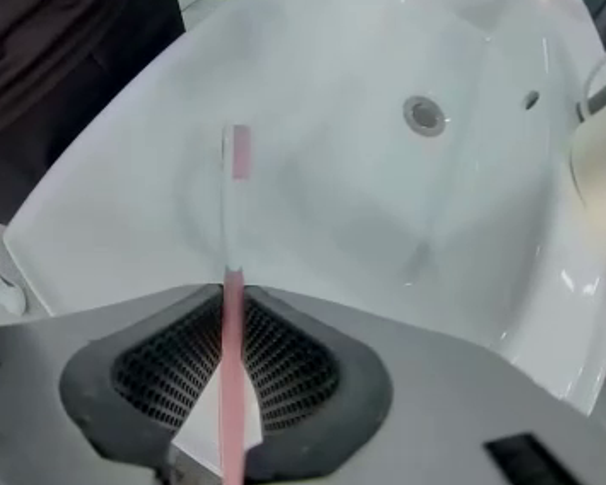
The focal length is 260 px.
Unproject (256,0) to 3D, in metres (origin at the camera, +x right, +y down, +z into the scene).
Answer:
(-0.027, -0.194, 0.149)

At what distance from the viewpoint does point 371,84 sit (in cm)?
25.3

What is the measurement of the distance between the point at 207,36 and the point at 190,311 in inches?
7.15

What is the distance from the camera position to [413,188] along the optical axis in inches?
10.81

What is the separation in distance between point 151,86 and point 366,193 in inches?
8.63

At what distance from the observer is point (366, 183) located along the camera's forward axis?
26.4 centimetres

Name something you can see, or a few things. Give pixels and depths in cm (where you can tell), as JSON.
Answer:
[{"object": "sink", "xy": [367, 75], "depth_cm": 25.0}, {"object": "drain", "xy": [422, 116]}]

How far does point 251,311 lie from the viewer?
0.345ft

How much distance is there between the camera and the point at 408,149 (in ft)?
0.893

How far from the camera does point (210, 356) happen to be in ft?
0.354

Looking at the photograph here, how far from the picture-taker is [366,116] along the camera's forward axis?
256 millimetres

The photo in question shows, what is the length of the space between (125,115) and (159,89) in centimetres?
3.0

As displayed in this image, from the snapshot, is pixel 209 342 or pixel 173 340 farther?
pixel 209 342

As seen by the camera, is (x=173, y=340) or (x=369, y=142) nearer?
(x=173, y=340)

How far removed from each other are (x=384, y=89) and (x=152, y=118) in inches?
9.79

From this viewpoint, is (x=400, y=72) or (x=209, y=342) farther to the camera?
(x=400, y=72)

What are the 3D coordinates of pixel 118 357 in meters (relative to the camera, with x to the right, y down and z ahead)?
(-0.046, 0.035, 0.060)

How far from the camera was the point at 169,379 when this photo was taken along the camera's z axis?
0.273 ft
